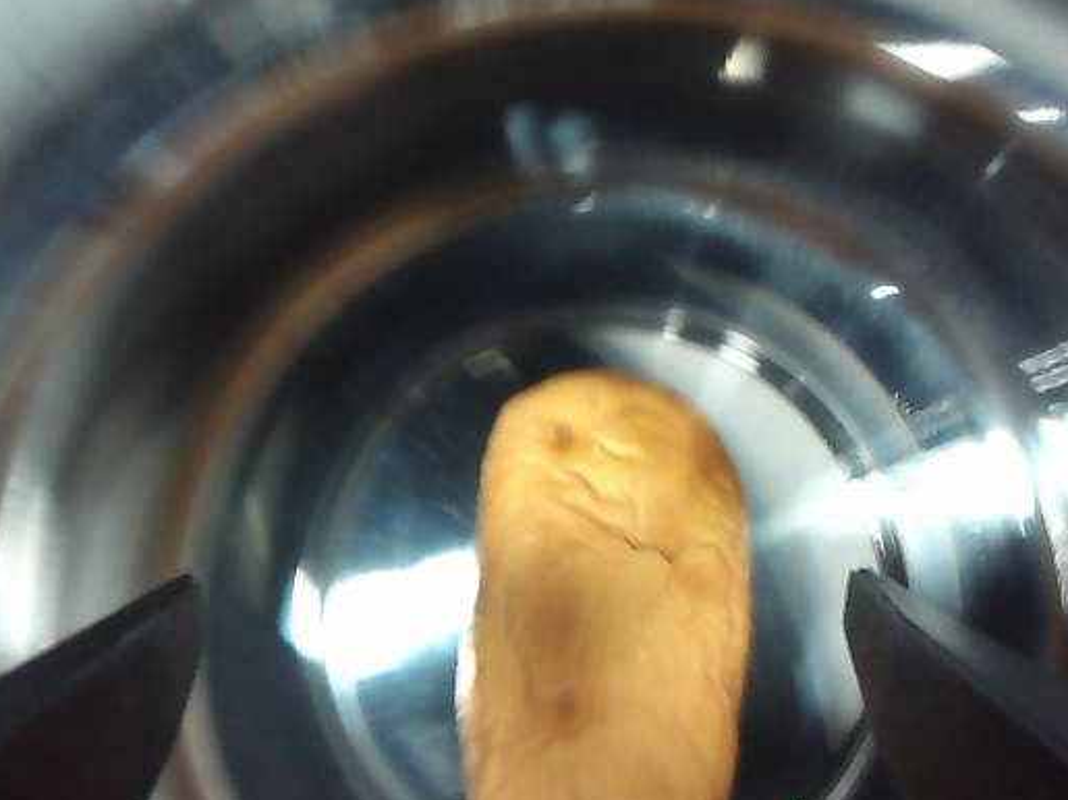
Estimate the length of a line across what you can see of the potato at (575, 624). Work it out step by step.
Physical size ~ 4.5 cm
Opposite edges: (473, 614), (749, 643)
Size in the image = sqrt((749 - 473)**2 + (643 - 614)**2) = 278 px
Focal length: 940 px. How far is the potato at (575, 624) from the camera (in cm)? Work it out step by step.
Depth = focal length * physical size / size in the image = 940 * 4.5 / 278 = 15.2 cm
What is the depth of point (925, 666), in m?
0.100
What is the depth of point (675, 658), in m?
0.147
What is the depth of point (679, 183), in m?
0.194
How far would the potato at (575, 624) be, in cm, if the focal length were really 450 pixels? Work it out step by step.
Depth = focal length * physical size / size in the image = 450 * 4.5 / 278 = 7.3 cm
